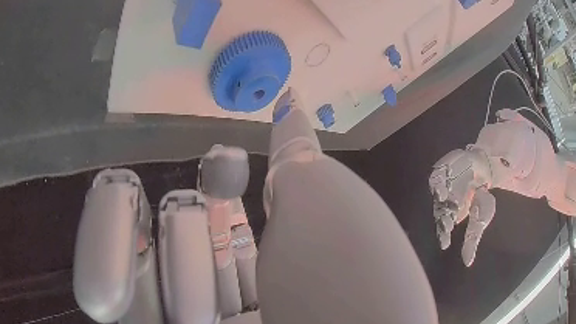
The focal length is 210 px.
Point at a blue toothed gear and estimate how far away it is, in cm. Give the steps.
Location: (250, 73)
Opposite edges: (218, 104), (282, 40)
Apparent size = √((282 - 218)² + (104 - 40)²) = 91 px
True size ≈ 5.6 cm
Depth = focal length · true size / apparent size = 210 · 5.6 / 91 = 12.9 cm
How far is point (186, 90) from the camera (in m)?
0.135
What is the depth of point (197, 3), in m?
0.063
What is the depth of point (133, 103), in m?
0.118
